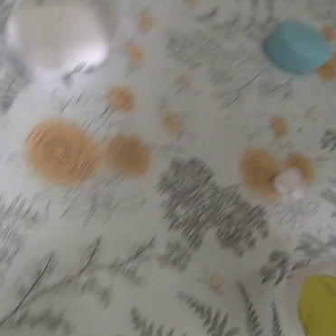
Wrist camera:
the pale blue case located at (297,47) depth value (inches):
11.6
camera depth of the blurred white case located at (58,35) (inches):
7.9
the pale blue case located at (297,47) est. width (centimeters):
5.3
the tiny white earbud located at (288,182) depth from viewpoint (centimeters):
24.6
